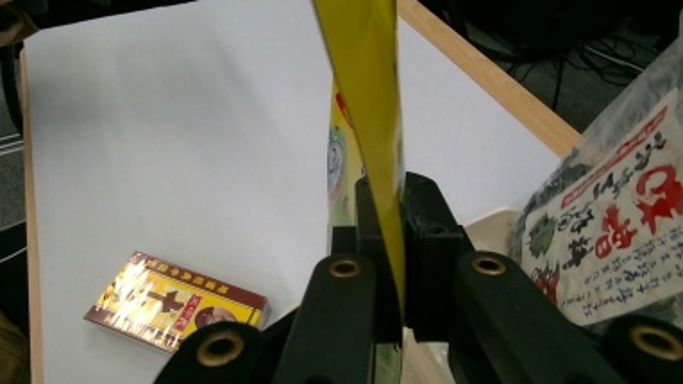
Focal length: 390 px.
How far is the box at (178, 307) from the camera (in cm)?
27.4
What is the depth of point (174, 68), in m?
0.497
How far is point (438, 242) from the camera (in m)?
0.077
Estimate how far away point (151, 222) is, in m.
0.360
